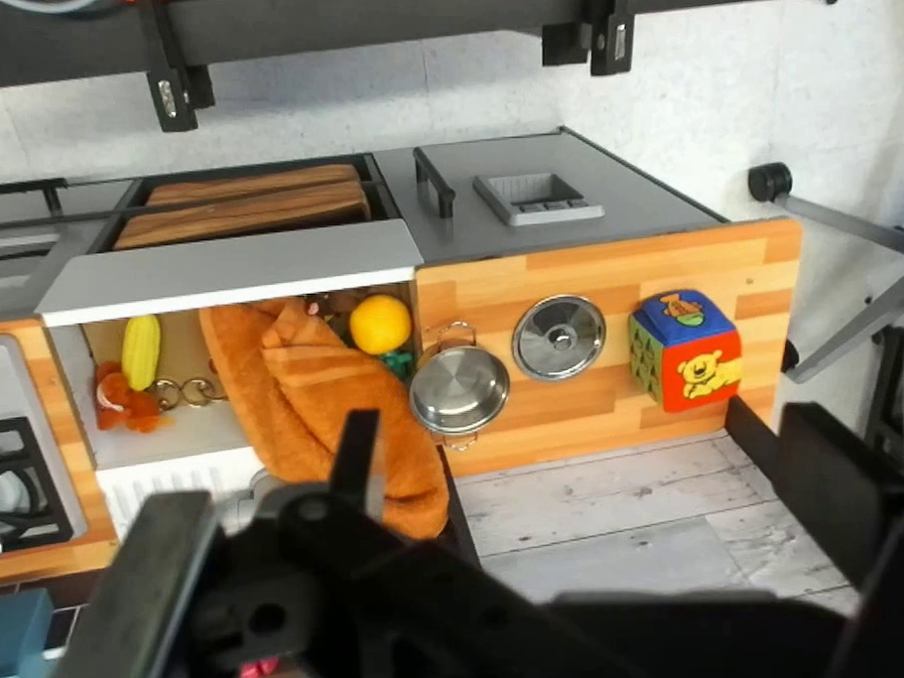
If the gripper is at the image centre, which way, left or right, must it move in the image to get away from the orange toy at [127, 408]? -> right
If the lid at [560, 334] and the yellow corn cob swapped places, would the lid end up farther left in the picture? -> yes
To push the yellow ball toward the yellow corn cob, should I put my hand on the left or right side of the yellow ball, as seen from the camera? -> right
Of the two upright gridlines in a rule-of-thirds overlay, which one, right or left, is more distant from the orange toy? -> right
